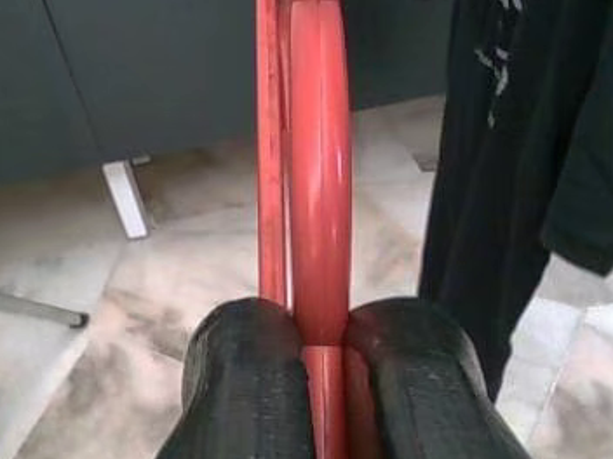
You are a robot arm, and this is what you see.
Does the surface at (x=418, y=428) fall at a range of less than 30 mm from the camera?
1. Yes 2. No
2
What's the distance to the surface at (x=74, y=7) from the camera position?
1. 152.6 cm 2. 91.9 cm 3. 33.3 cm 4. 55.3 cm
2
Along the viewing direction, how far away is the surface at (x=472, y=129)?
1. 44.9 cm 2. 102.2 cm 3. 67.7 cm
3
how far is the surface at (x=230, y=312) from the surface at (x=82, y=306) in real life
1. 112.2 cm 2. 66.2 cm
1
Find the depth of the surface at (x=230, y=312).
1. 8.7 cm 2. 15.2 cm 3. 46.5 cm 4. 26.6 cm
1
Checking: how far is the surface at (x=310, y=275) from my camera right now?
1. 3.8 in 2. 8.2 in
1
